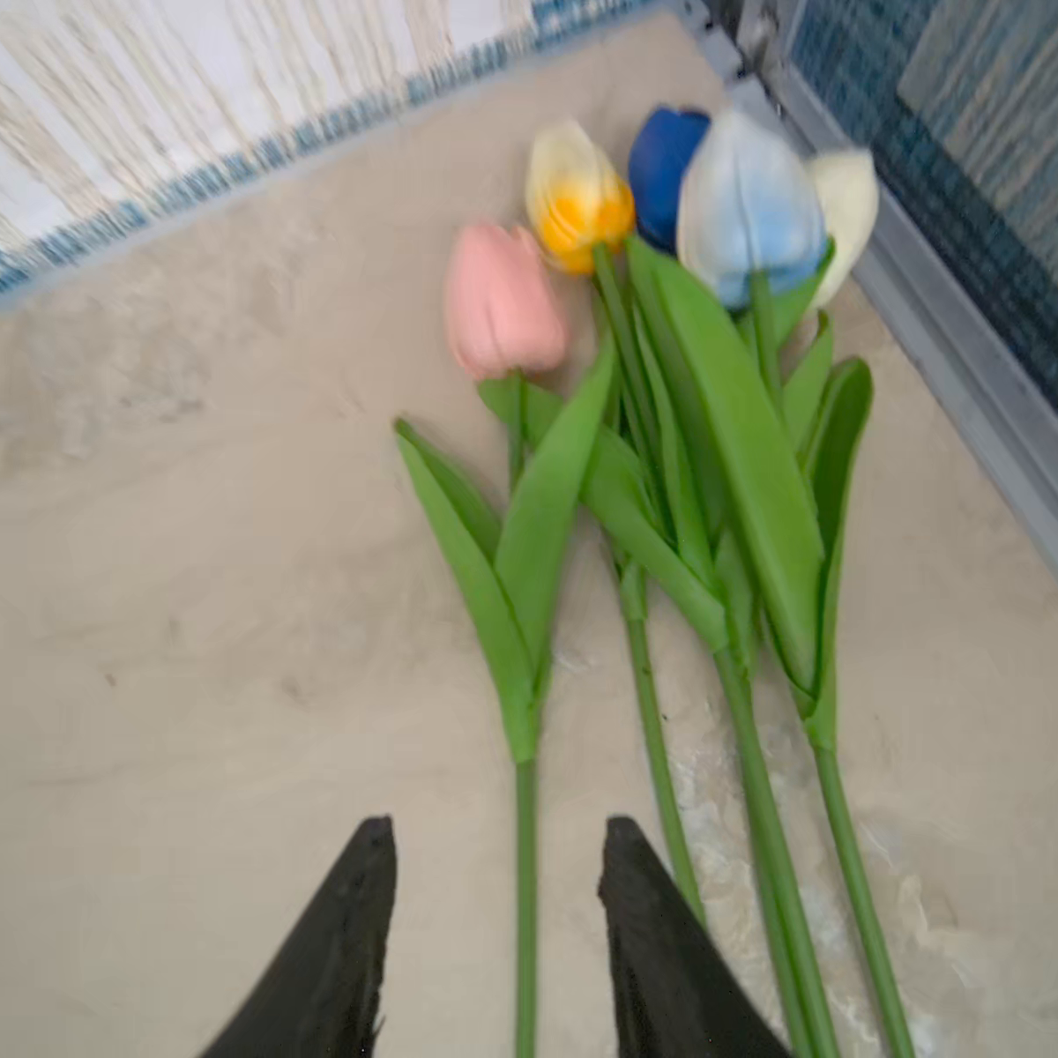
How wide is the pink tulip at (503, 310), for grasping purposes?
3.2 cm or so.

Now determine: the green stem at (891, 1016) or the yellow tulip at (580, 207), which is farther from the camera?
The yellow tulip is the more distant one.

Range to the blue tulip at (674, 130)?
18.3 cm or so.

